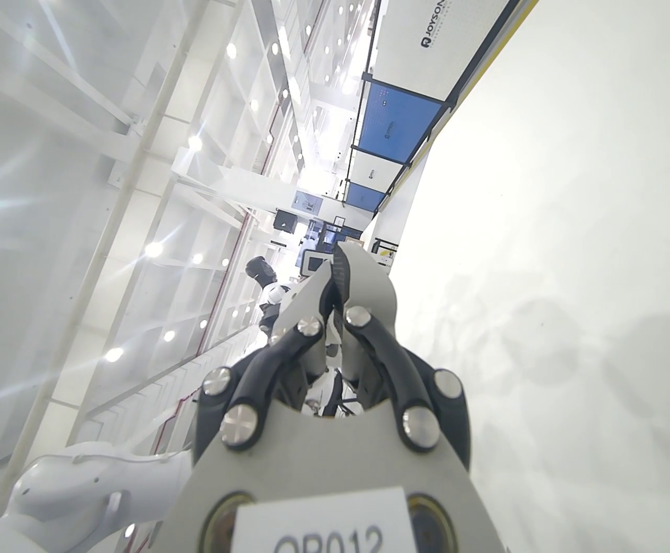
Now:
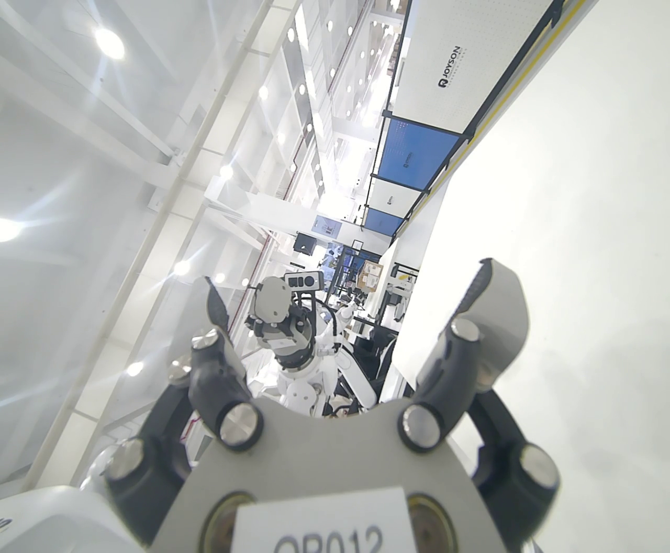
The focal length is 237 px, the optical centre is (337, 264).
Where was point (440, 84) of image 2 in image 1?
[423, 43]
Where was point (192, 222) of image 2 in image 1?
[161, 199]
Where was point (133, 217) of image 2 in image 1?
[91, 195]
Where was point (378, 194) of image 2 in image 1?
[359, 168]
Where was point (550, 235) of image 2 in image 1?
[547, 199]
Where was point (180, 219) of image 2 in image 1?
[146, 196]
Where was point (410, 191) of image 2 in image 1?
[391, 164]
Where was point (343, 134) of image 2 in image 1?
[322, 102]
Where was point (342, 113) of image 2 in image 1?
[320, 78]
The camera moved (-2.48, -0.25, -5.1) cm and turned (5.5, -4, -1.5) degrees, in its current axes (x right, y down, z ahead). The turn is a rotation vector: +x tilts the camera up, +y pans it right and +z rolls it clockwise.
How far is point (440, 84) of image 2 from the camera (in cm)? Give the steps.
Same point in image 1: (423, 43)
Lens distortion: small
Without the rotation = (423, 43) rotated by (-5.5, 4, 1.5) degrees = (440, 79)
Shift in y = 79 - 84 = -5 px, too small to triangulate
Estimated depth ≈ 239.0 cm
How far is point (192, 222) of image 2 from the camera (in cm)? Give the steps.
Same point in image 1: (161, 199)
Lens distortion: small
Without the rotation = (161, 199) rotated by (-5.5, 4, 1.5) degrees = (190, 221)
Shift in x = 190 - 192 = -2 px, too small to triangulate
Estimated depth ≈ 587.4 cm
